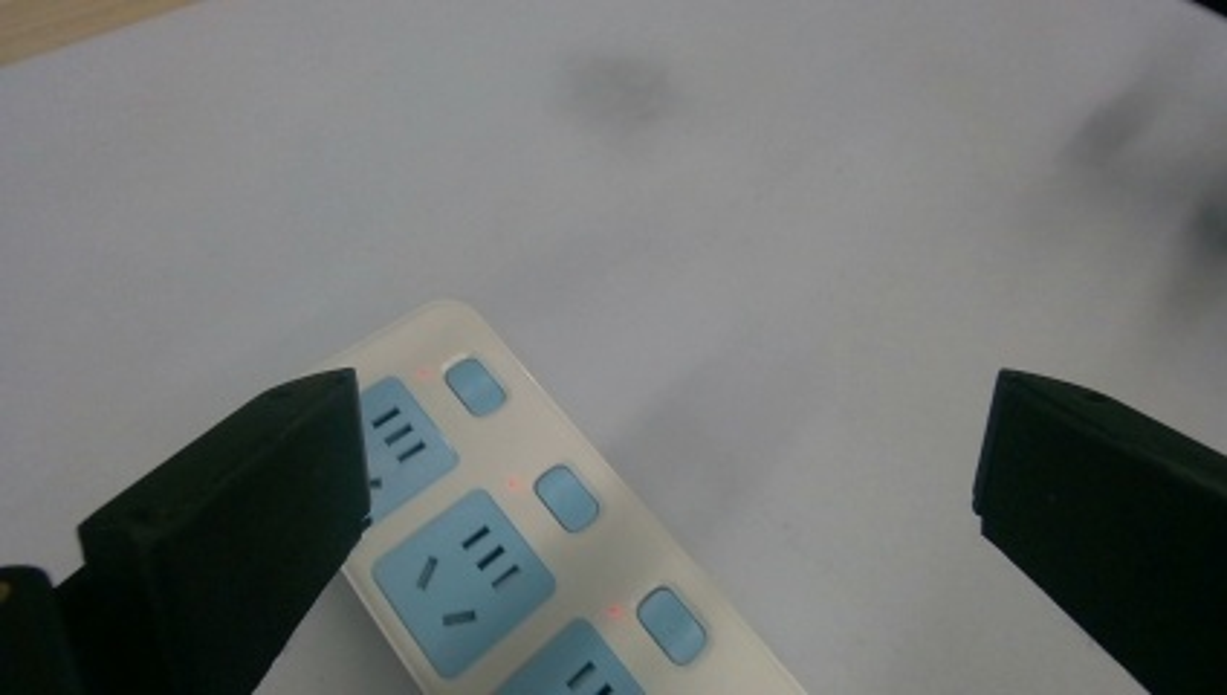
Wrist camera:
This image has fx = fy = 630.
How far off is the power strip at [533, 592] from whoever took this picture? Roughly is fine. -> roughly 0.16 m
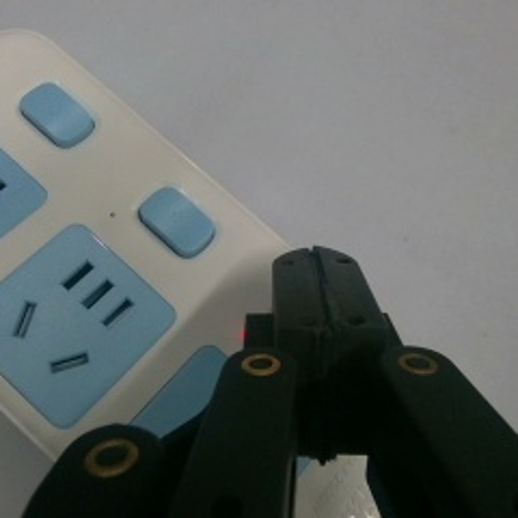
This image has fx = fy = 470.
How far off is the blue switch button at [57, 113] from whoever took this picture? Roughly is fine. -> roughly 0.12 m
